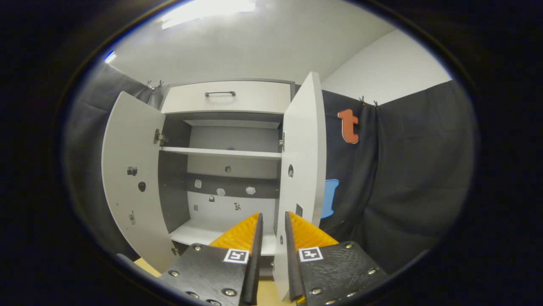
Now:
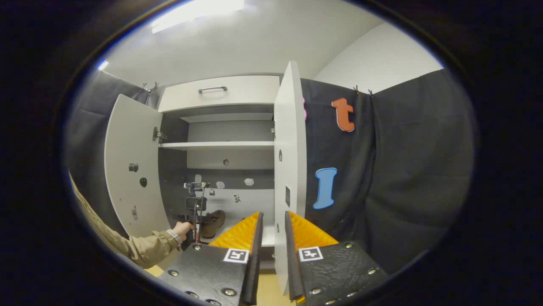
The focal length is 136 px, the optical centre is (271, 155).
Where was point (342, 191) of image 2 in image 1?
[342, 202]
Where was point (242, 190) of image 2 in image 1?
[243, 198]
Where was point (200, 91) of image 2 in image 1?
[207, 94]
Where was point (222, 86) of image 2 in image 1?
[230, 90]
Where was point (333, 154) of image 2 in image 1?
[336, 165]
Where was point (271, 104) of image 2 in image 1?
[280, 114]
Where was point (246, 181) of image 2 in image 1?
[247, 189]
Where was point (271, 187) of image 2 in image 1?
[274, 197]
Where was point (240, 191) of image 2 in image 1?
[241, 199]
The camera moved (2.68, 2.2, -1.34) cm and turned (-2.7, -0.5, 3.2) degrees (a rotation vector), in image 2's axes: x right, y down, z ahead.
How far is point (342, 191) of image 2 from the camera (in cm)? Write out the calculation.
Match in image 1: (342, 202)
Lens distortion: too large to triangulate
Depth: about 81.7 cm
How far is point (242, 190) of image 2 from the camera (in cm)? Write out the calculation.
Match in image 1: (243, 198)
Lens distortion: too large to triangulate
Depth: about 71.0 cm
